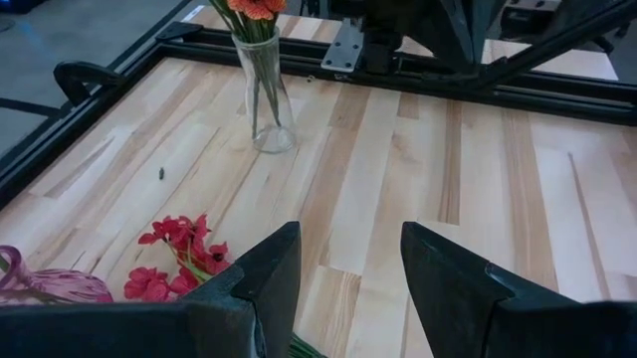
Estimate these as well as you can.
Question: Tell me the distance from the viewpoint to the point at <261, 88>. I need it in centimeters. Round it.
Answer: 34 cm

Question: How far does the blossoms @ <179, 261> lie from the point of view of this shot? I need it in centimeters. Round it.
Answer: 29 cm

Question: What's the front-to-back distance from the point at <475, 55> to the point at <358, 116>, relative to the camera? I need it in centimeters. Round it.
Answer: 25 cm

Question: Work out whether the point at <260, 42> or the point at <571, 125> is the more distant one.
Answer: the point at <571, 125>

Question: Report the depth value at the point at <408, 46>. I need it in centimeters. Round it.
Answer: 55 cm

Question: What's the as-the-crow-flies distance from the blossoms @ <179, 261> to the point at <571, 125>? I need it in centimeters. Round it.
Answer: 51 cm

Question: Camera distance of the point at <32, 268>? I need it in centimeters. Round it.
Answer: 32 cm

